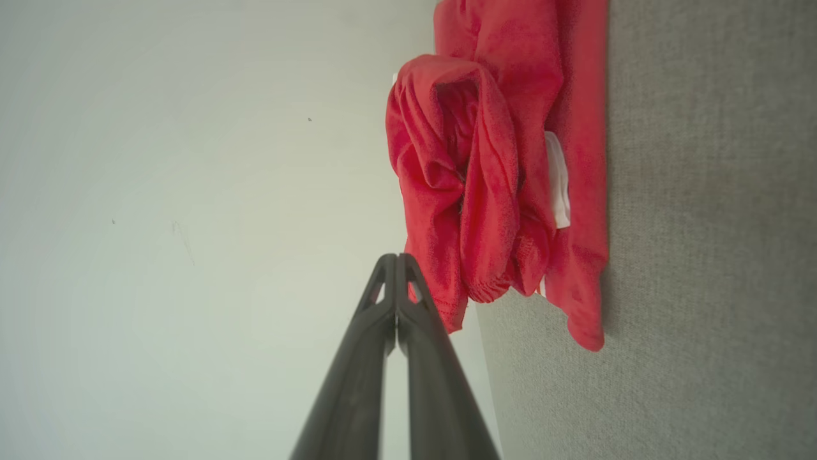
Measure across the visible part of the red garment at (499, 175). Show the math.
True span ~ 12.6 cm
Edges: (398, 175), (605, 175)
Span in pixels = 605 - 398 = 207 px
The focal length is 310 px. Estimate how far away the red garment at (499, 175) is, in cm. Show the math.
Depth = focal length * true span / span in pixels = 310 * 12.6 / 207 = 18.9 cm
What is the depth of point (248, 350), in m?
0.641
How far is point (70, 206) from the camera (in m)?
0.535
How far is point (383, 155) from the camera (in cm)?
56.1
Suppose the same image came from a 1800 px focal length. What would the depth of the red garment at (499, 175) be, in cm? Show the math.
Depth = focal length * true span / span in pixels = 1800 * 12.6 / 207 = 109.6 cm
